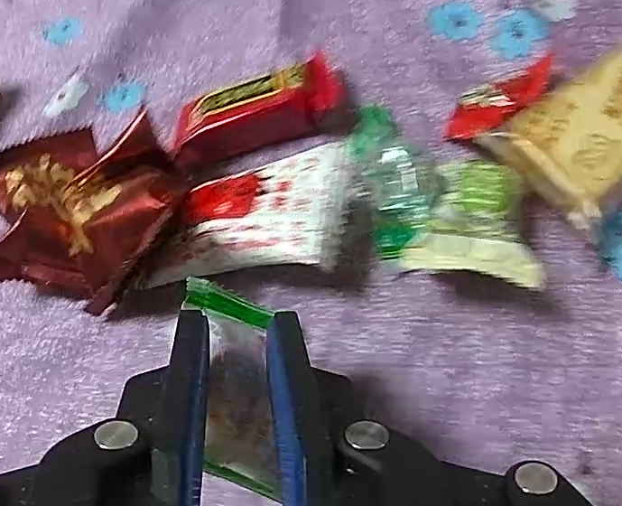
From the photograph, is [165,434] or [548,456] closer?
[165,434]

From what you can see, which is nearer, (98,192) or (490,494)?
(490,494)

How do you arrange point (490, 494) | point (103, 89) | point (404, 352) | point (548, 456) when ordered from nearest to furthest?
1. point (490, 494)
2. point (548, 456)
3. point (404, 352)
4. point (103, 89)

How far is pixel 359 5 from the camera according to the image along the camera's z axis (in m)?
0.224

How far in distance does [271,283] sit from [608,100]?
11.8cm

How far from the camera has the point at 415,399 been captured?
138 mm

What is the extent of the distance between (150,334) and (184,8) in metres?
0.169

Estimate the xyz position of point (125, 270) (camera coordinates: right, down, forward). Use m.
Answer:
(-0.053, 0.006, 0.152)

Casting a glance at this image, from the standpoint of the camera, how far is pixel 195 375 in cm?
9.6

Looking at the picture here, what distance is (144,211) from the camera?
0.488 feet

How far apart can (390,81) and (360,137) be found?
2.9 cm

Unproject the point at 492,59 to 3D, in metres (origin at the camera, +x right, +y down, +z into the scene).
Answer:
(0.070, -0.069, 0.190)

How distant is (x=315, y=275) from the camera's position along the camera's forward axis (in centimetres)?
16.3

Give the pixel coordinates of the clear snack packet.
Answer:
(228,426)

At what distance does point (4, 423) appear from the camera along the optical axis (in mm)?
157

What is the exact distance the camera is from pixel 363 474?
8.0 centimetres

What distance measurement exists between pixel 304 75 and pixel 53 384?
0.134m

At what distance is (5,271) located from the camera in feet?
0.550
